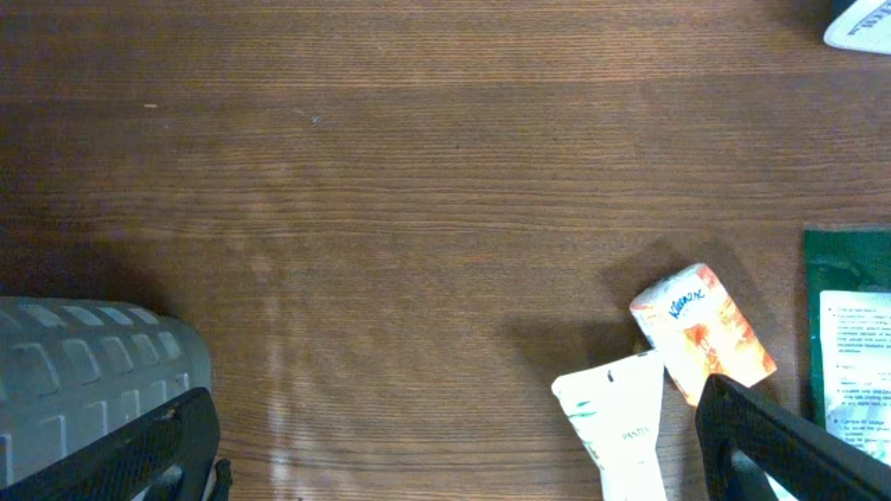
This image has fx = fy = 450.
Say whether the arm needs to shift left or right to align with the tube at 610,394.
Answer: right
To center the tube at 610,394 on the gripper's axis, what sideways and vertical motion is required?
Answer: 0.097 m to the right / 0.120 m down
